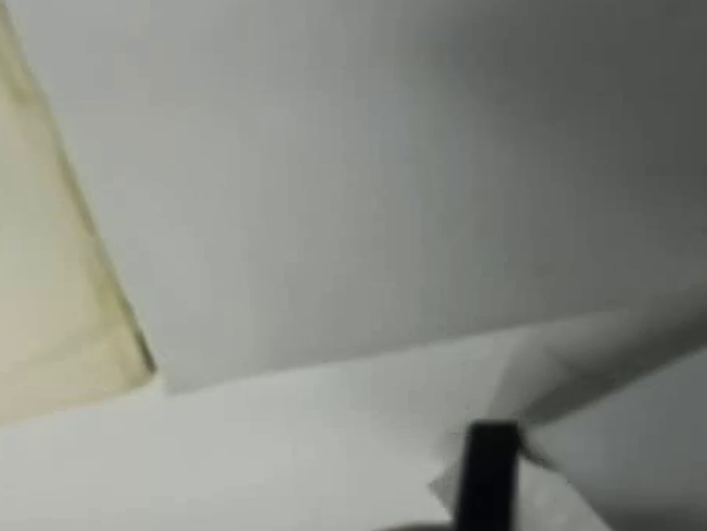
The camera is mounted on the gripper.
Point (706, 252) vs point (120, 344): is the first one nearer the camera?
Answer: yes
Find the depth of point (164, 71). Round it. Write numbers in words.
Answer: six inches
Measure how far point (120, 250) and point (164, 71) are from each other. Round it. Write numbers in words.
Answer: one inch
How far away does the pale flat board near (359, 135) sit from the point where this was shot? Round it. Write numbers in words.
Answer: five inches
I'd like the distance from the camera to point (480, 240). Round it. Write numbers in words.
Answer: five inches
